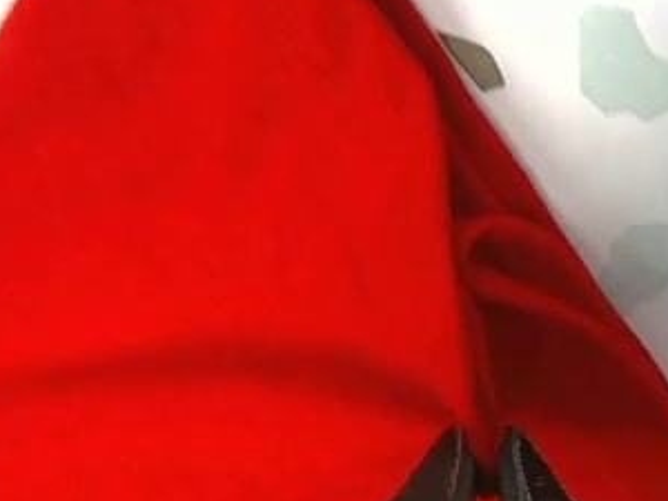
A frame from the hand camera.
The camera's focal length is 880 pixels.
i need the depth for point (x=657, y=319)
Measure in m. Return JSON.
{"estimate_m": 0.142}
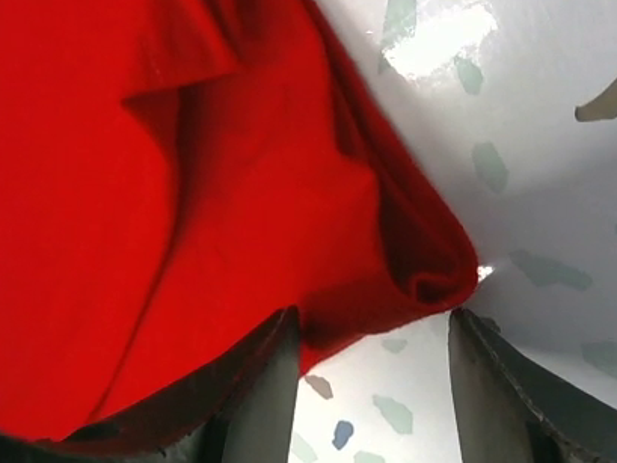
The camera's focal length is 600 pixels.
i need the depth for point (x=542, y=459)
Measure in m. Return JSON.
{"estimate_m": 0.065}
